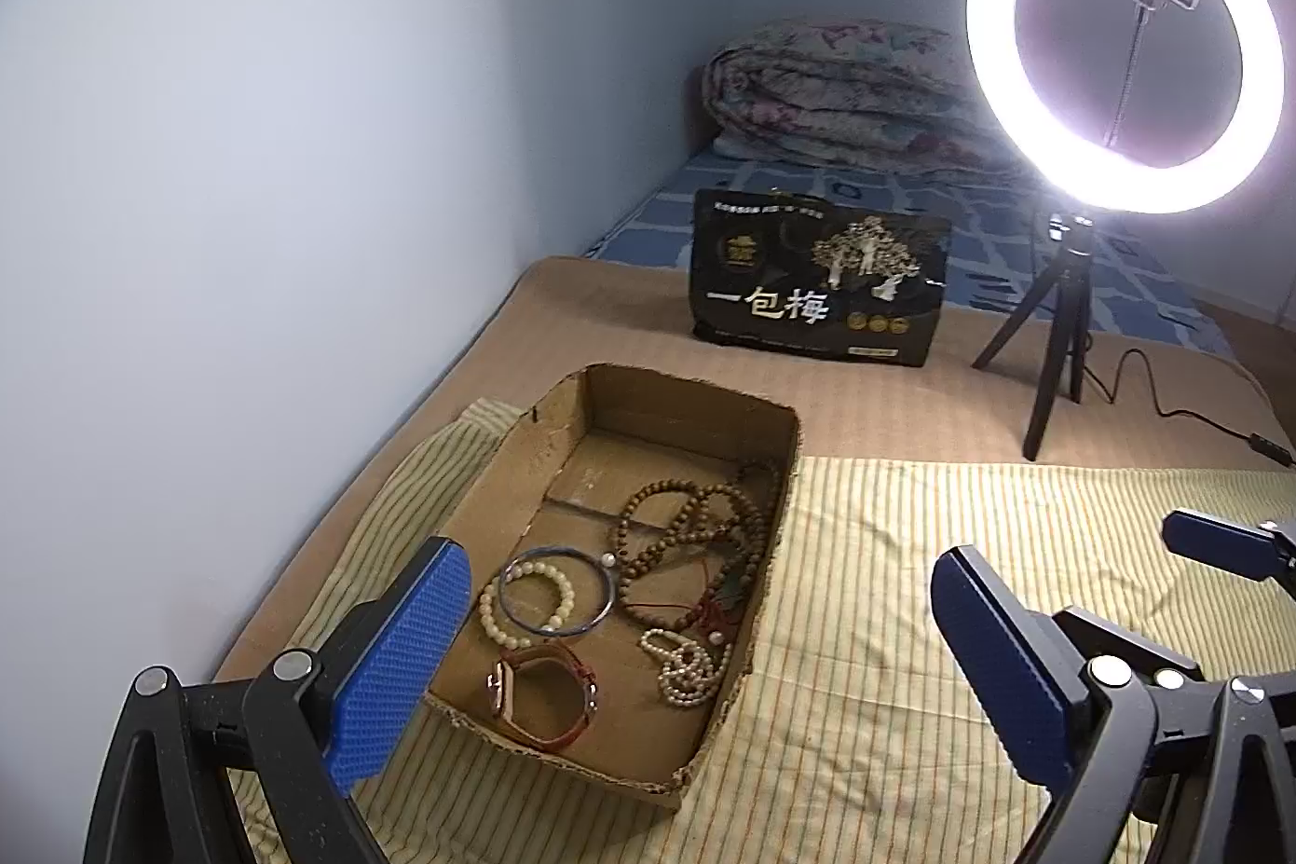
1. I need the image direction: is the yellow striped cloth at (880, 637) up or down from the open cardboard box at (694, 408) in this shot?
down
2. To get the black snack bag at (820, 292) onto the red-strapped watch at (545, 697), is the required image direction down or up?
down
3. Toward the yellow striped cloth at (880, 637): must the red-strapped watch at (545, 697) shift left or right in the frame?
right
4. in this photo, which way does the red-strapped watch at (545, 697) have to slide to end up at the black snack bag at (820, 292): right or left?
right
